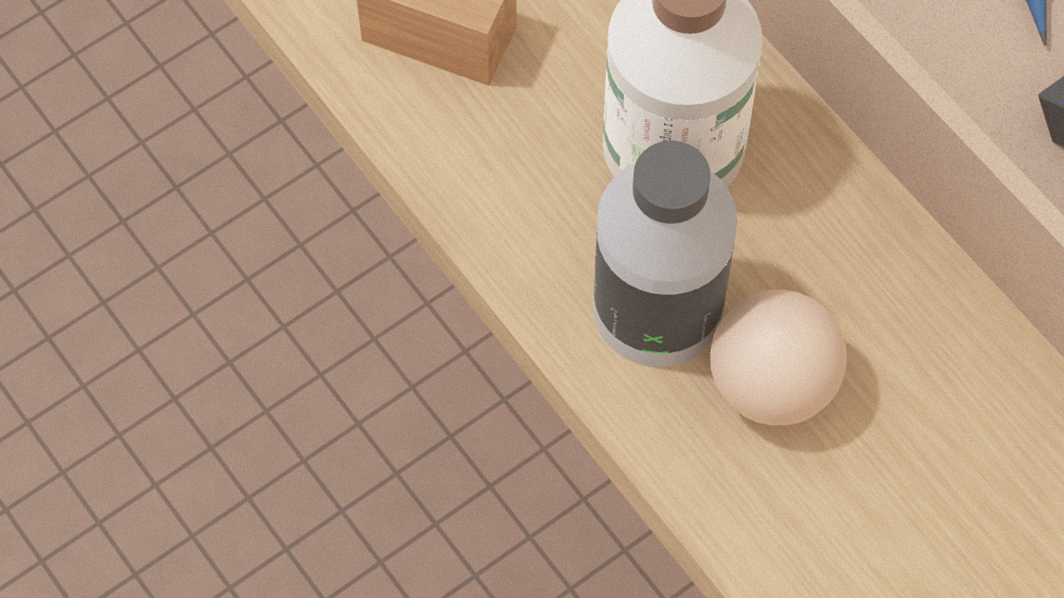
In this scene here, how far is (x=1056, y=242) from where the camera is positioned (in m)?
1.030

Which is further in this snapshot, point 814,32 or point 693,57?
point 814,32

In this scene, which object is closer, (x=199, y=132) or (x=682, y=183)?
(x=682, y=183)

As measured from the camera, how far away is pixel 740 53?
103.3cm

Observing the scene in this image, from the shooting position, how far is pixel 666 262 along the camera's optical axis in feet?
3.288

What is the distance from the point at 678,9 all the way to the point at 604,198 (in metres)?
0.081

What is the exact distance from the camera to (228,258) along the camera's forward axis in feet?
6.795

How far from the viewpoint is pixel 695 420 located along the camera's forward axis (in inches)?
42.36

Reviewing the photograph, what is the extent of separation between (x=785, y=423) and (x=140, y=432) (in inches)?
41.09

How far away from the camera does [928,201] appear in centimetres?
111.0

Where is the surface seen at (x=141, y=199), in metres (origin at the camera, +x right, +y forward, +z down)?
(-0.323, 2.094, -0.082)

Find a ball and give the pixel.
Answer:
(778, 357)

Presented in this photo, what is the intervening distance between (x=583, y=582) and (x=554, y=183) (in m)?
0.875

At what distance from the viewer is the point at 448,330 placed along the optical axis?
2044mm

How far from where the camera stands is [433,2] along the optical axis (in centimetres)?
110.9

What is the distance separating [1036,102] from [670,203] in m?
0.240

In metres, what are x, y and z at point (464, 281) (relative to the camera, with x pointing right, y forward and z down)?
(-0.030, 1.113, -0.008)

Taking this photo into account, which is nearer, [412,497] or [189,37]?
[412,497]
